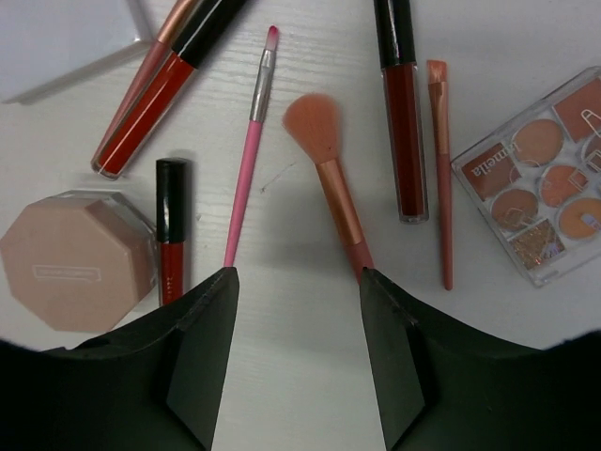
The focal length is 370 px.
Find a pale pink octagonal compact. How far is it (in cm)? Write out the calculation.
Pixel: (75, 258)
Edges: (28, 205), (132, 309)
Apparent size = sqrt((132 - 28)^2 + (309 - 205)^2) = 147 px
Real size ≈ 6.2 cm
Distance = focal length * real size / apparent size = 370 * 6.2 / 147 = 15.6 cm
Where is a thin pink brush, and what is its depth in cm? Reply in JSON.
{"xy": [249, 150], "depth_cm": 16.5}
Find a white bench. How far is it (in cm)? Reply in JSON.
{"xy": [300, 395], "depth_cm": 20.9}
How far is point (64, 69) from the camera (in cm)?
15.4
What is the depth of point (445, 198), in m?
0.163
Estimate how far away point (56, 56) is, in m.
0.153
